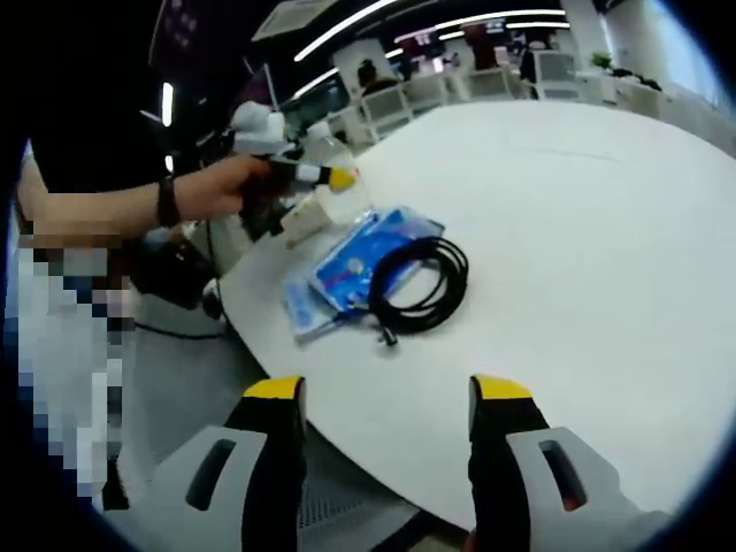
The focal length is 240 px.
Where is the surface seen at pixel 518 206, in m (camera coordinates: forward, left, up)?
(0.280, -0.186, 0.085)

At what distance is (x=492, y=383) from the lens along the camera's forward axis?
8.4 centimetres

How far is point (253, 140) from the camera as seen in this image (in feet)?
0.79

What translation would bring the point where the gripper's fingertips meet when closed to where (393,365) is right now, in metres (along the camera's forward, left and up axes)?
(0.074, -0.002, -0.028)

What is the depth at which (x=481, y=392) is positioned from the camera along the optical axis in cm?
8.0

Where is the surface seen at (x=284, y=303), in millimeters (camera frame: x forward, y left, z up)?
(327, 134, -47)

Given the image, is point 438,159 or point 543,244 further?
point 438,159

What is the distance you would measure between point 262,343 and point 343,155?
29.0 centimetres

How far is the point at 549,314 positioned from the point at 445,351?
98 millimetres

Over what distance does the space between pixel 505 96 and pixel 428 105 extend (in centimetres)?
103.2

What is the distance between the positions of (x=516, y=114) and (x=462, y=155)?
37.7 centimetres

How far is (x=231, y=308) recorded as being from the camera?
37.8cm

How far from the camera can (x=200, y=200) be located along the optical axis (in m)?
0.21

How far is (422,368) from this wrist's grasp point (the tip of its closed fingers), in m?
0.07

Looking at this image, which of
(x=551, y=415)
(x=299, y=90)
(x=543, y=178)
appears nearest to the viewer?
(x=551, y=415)

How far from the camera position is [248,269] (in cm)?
45.7

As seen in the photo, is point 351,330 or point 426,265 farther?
point 426,265

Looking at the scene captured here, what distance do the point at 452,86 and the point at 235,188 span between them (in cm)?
338.9

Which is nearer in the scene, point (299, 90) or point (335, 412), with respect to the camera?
point (335, 412)

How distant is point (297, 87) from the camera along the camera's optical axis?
3.24 m

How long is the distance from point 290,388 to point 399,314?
14.4cm

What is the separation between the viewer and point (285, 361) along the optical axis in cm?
24.9

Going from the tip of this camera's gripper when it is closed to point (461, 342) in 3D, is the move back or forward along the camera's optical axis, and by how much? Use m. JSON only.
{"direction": "forward", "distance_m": 0.065}

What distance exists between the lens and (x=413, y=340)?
0.21m

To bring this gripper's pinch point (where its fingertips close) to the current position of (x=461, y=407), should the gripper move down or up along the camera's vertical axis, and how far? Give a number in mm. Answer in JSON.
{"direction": "down", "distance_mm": 47}

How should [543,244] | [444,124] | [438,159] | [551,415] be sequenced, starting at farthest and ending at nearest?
[444,124]
[438,159]
[543,244]
[551,415]

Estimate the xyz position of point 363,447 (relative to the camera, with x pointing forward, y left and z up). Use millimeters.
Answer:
(155, 12, -141)
